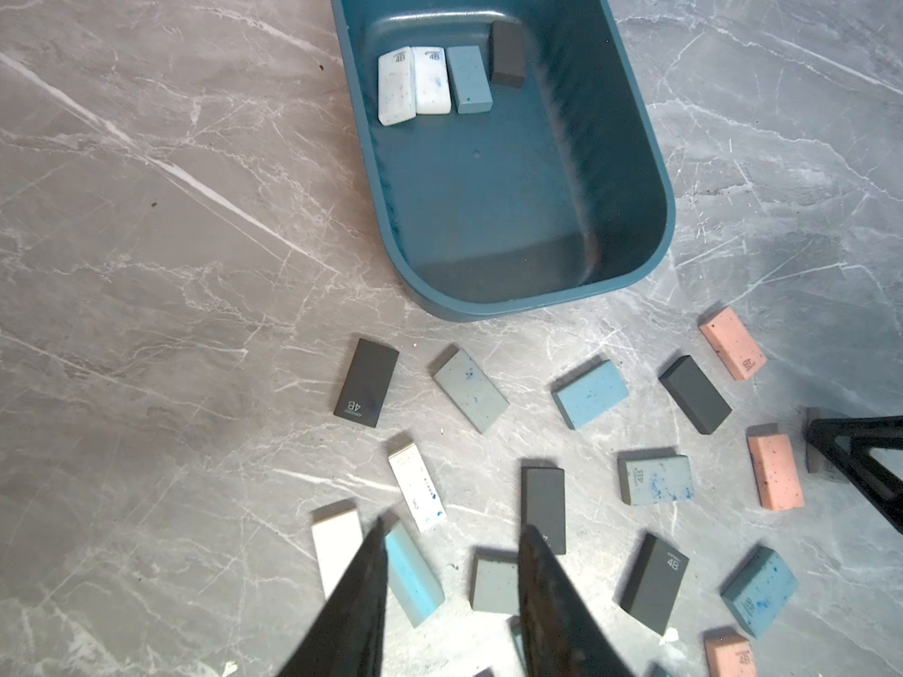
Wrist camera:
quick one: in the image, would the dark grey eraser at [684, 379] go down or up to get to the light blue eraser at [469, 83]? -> up
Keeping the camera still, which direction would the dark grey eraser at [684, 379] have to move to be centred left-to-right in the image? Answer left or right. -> left
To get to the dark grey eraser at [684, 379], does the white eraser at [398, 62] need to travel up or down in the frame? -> down
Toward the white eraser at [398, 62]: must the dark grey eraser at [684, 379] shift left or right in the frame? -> left
